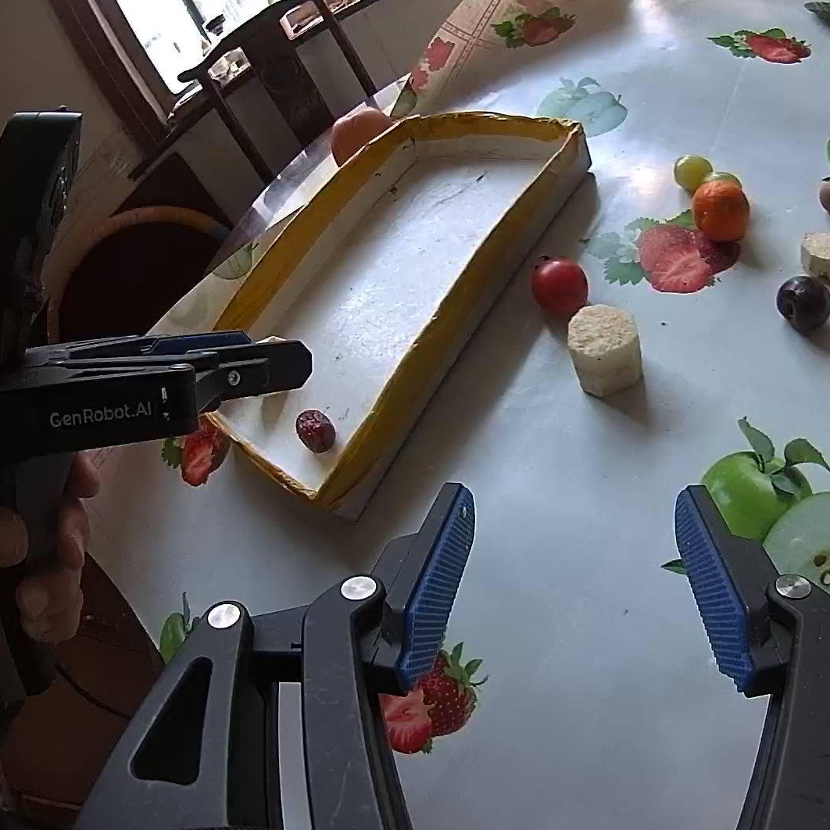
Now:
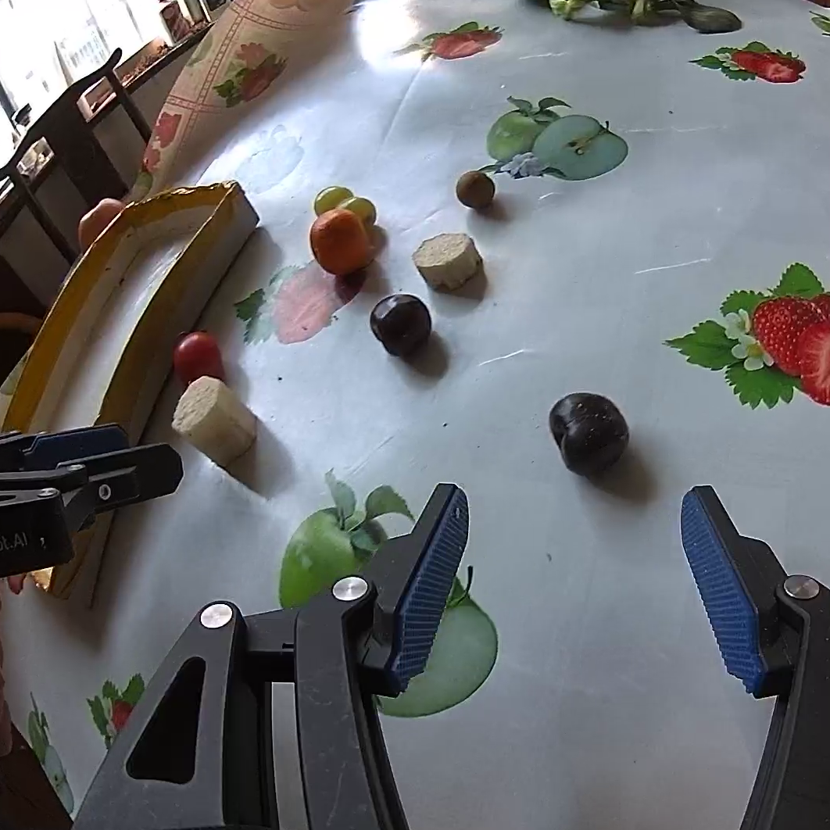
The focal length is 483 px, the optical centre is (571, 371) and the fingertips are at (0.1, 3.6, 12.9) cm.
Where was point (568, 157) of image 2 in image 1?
out of view
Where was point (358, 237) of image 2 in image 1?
[744, 212]
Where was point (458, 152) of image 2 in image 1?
[801, 155]
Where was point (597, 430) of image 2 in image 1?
out of view
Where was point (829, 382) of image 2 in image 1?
out of view
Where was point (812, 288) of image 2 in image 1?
out of view
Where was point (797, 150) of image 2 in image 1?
out of view
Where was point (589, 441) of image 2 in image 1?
out of view
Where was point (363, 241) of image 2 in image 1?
[748, 217]
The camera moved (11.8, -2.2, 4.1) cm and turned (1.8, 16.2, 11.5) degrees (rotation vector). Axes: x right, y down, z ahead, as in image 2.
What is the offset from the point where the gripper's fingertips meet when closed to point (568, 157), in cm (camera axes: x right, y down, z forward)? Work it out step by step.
Match in image 1: out of view, so can't triangulate
Depth ≈ 26.9 cm
Right of the camera ≈ -0.2 cm
Down from the camera ≈ -12.8 cm
Offset = (right, down, depth) − fingertips = (-0.2, -12.8, 26.9) − (0.1, 3.6, 12.9) = (-0.3, -16.4, 14.0) cm
Between the fingers? no
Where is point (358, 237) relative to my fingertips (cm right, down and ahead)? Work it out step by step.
Match in image 1: (744, 212)
Lens distortion: too large to triangulate
Depth ≈ 22.7 cm
Right of the camera ≈ -11.1 cm
Down from the camera ≈ -6.9 cm
Offset = (right, down, depth) − fingertips = (-11.1, -6.9, 22.7) − (0.1, 3.6, 12.9) = (-11.2, -10.5, 9.8) cm
Between the fingers? no
